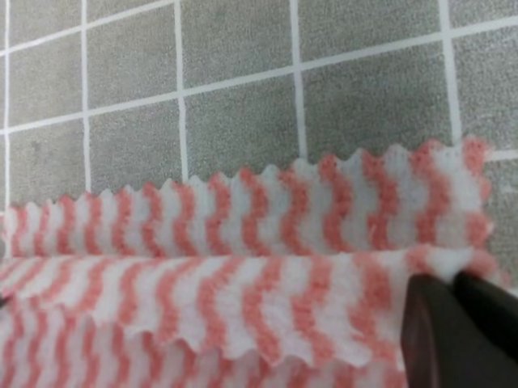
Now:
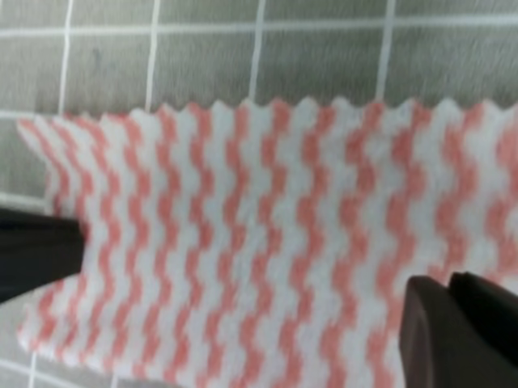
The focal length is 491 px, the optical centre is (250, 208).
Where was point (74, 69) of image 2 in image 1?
[16, 164]
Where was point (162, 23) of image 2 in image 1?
[92, 108]
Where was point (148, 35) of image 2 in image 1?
[80, 120]
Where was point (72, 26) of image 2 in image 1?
[10, 126]
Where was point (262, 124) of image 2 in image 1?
[197, 182]
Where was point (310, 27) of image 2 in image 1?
[226, 85]
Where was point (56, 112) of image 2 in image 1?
[3, 209]
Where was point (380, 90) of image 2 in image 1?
[298, 130]
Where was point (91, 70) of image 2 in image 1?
[31, 163]
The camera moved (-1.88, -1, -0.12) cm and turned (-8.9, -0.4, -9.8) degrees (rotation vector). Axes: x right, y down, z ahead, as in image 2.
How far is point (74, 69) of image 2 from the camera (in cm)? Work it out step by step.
In image 1: (16, 164)
Lens distortion: small
Without the rotation = (16, 164) rotated by (8.9, 0.4, 9.8) degrees = (30, 45)
Disparity in x = 30 - 74 = -44 px
Pixels from centre = 30 - 250 = -220 px
Depth = (focal length × move right - pixels from centre × move ahead) / disparity = (491 × (-1.88) - (-220) × (-0.12)) / (-44) = (-923.08 - 26.4) / (-44) = -949.48 / (-44) = 21.6 cm
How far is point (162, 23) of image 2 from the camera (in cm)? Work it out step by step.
In image 1: (92, 108)
Lens distortion: small
Without the rotation = (92, 108) rotated by (8.9, 0.4, 9.8) degrees = (115, -1)
Disparity in x = 115 - 162 = -47 px
Pixels from centre = 115 - 250 = -135 px
Depth = (focal length × move right - pixels from centre × move ahead) / disparity = (491 × (-1.88) - (-135) × (-0.12)) / (-47) = (-923.08 - 16.2) / (-47) = -939.28 / (-47) = 20.0 cm
